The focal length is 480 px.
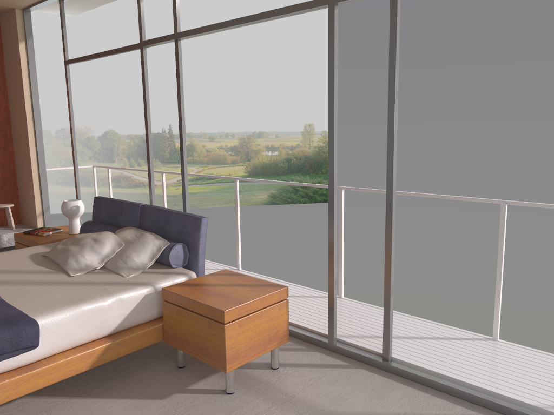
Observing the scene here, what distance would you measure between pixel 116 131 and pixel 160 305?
827 inches

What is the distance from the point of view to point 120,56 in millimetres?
22175

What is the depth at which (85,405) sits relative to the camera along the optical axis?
112 inches

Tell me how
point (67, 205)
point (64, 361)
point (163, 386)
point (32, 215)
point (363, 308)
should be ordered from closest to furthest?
point (64, 361), point (163, 386), point (363, 308), point (67, 205), point (32, 215)

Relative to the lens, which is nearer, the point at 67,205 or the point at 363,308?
the point at 363,308

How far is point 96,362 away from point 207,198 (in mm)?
21073

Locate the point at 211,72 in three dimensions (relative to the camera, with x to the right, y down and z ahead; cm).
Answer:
(-313, -643, 2285)

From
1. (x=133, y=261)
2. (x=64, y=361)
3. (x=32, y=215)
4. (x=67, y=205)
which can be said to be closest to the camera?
(x=64, y=361)

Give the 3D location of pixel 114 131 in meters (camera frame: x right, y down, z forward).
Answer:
(-7.66, -3.59, 22.68)

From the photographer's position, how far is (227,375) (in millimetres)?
2902

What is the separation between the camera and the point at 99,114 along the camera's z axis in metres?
22.5

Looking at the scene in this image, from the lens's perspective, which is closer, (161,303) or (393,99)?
(393,99)

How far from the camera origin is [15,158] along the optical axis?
6807 mm

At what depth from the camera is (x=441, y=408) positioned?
274 cm

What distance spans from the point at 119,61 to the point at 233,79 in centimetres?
533

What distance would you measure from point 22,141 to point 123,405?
4.99 meters

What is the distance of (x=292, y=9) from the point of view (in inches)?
129

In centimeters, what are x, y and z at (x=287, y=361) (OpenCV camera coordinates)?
(7, 107, 332)

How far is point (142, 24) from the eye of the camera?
4.50 metres

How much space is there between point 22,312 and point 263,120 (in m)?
21.4

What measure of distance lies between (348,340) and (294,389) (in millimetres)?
661

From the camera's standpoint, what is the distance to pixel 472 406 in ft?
9.04
